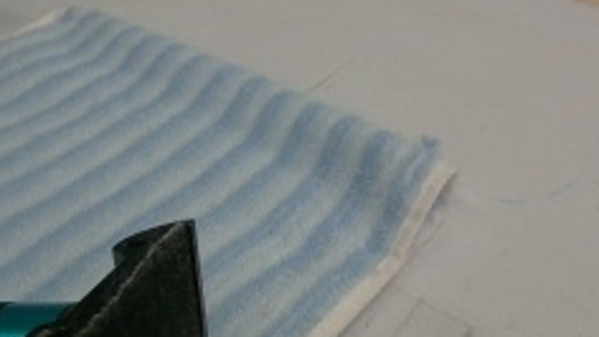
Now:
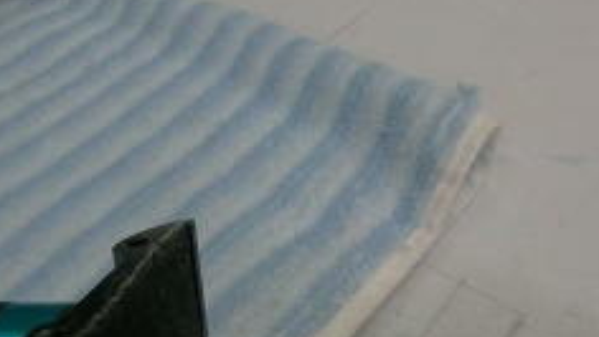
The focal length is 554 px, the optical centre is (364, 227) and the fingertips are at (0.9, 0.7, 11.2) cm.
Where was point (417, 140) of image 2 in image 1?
[388, 182]
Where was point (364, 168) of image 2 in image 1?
[341, 205]
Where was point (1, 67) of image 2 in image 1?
[9, 102]
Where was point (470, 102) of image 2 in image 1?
[433, 152]
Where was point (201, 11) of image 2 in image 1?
[198, 63]
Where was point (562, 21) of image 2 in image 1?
[508, 87]
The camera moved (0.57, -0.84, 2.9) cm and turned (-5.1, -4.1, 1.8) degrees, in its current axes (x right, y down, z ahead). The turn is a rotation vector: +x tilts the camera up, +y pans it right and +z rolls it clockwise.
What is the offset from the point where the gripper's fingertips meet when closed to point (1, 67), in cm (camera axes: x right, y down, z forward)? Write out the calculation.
Same point in image 1: (9, 102)
Lens distortion: small
Without the rotation = (9, 102) rotated by (5.1, 4.1, -1.8) degrees = (51, 66)
Shift in x = 51 - 1 = 50 px
Pixels from centre = 51 - 364 = -313 px
Depth = (focal length · move right - pixels from centre · move ahead) / shift = (554 · 0.57 - (-313) · 2.9) / 50 = (315.78 - (-907.7)) / 50 = 1223.48 / 50 = 24.5 cm
Right of the camera ≈ -16.3 cm
Down from the camera ≈ -7.2 cm
Offset = (right, down, depth) - fingertips = (-16.3, -7.2, 24.5) - (0.9, 0.7, 11.2) = (-17.2, -7.9, 13.3) cm
Between the fingers? no
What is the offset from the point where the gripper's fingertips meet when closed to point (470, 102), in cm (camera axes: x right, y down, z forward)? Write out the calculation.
Same point in image 1: (433, 152)
Lens distortion: small
Without the rotation = (433, 152) rotated by (5.1, 4.1, -1.8) degrees = (472, 97)
Shift in y = 97 - 102 = -5 px, too small to triangulate
Depth by eye ≈ 20.0 cm
Right of the camera = (x - centre x) · depth / focal length = (470 - 364) · 20.0 / 554 = 3.8 cm
Down from the camera = (y - centre y) · depth / focal length = (102 - 227) · 20.0 / 554 = -4.5 cm
Offset = (right, down, depth) - fingertips = (3.8, -4.5, 20.0) - (0.9, 0.7, 11.2) = (2.9, -5.2, 8.8) cm
Between the fingers? no
